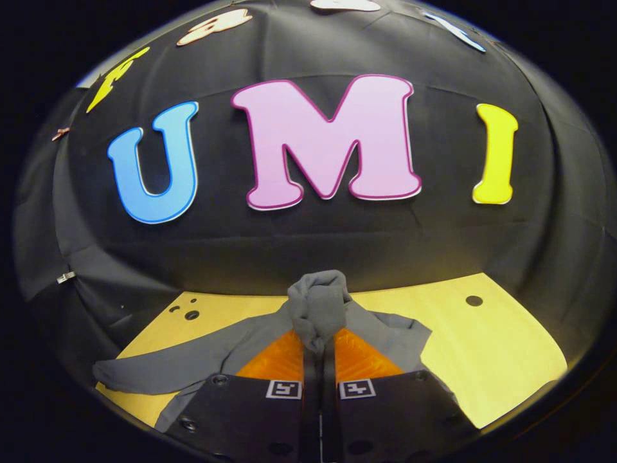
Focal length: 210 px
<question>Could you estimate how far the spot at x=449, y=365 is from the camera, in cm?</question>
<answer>24.0 centimetres</answer>
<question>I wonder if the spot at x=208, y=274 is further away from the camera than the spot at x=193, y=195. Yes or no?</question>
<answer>Yes</answer>
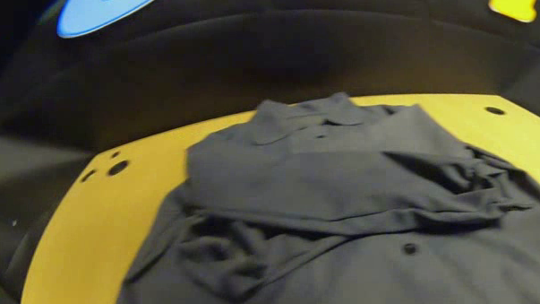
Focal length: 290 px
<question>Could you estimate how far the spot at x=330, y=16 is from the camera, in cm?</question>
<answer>48.5 centimetres</answer>
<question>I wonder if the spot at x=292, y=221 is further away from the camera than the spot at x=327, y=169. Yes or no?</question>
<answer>No</answer>
